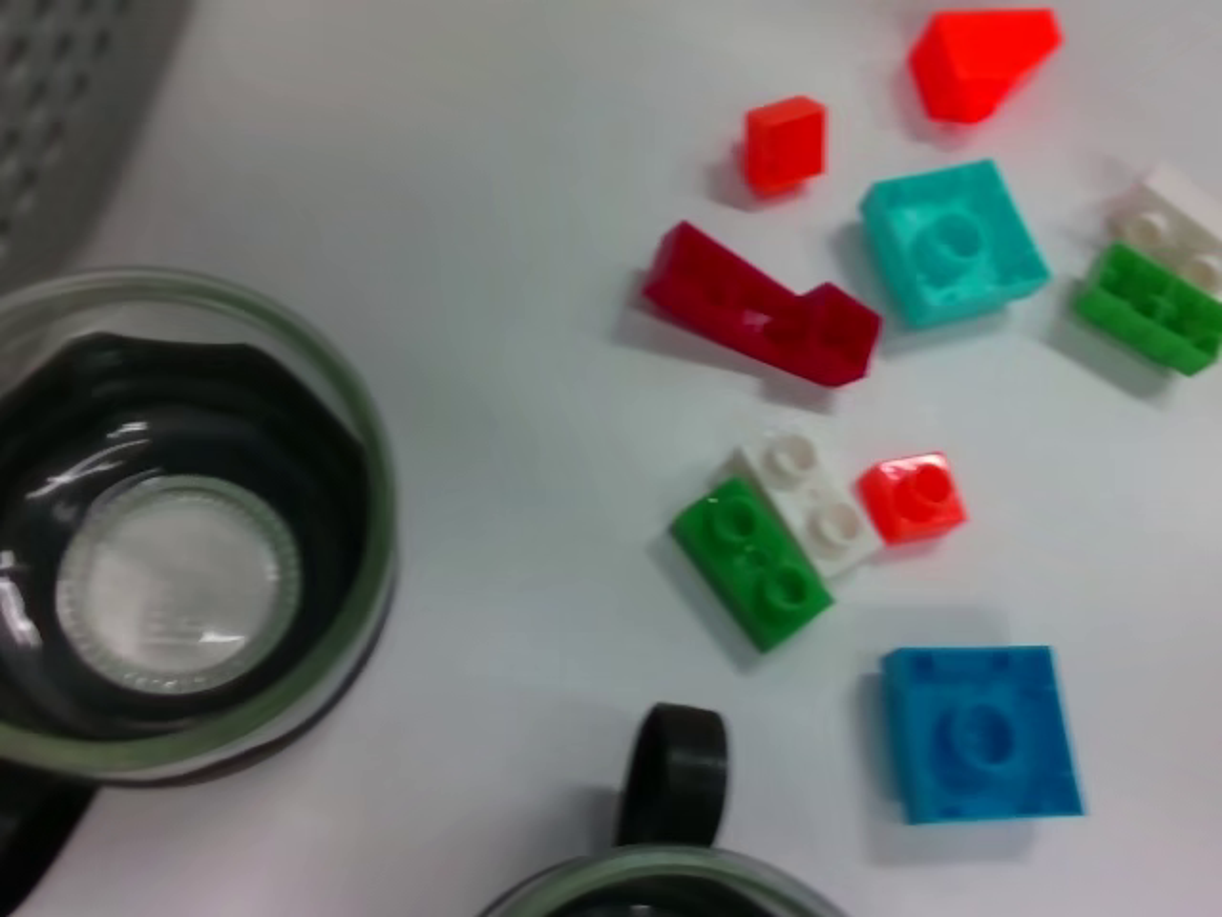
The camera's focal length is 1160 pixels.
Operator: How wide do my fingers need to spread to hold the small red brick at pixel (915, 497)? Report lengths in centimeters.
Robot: The small red brick at pixel (915, 497): about 1.8 centimeters.
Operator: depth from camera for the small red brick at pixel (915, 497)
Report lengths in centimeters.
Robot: It's about 23.4 centimeters away.
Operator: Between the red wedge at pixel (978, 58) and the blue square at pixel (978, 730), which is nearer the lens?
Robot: The blue square is closer.
